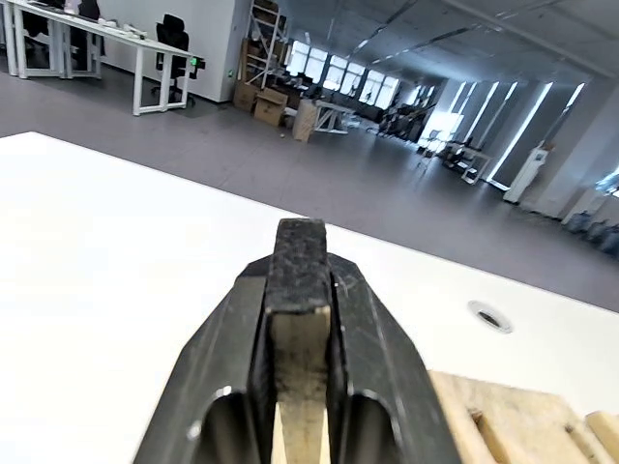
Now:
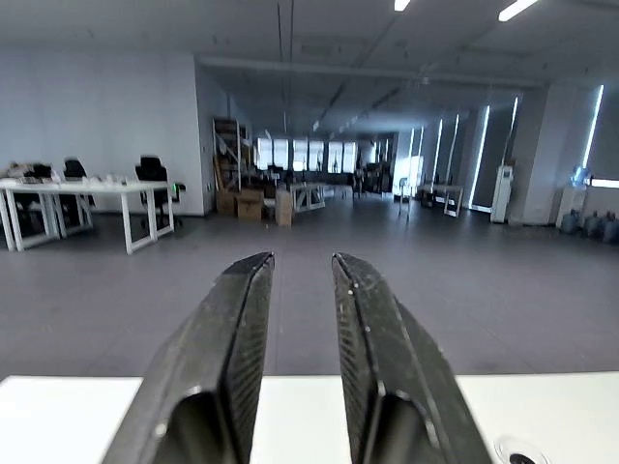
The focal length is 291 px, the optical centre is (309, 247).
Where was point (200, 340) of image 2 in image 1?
on the gripper
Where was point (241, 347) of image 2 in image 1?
on the gripper
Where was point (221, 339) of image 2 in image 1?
on the gripper
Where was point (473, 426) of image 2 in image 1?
on the gripper
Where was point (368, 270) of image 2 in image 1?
on the gripper
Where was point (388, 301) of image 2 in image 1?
on the gripper
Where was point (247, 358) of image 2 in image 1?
on the gripper
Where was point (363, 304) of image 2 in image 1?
on the gripper
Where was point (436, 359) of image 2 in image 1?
on the gripper
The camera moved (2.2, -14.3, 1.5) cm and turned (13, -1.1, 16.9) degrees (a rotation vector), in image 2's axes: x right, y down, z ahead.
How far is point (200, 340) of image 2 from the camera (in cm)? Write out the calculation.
Same point in image 1: it moves with the camera, so can't triangulate
Depth ≈ 5.9 cm
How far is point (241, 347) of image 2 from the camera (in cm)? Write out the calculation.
Same point in image 1: it moves with the camera, so can't triangulate
Depth ≈ 6.0 cm
